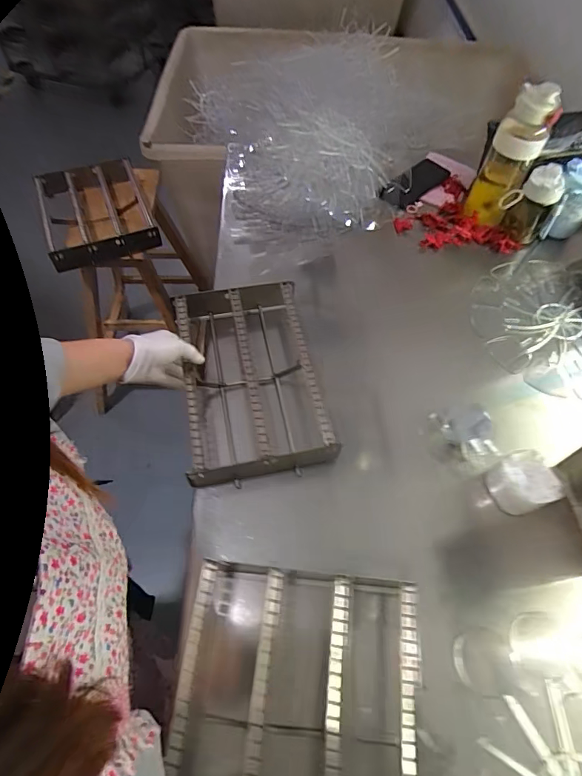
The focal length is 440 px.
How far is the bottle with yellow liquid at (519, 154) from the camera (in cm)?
84.6
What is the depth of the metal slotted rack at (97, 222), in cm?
107.9
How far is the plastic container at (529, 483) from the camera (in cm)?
61.3
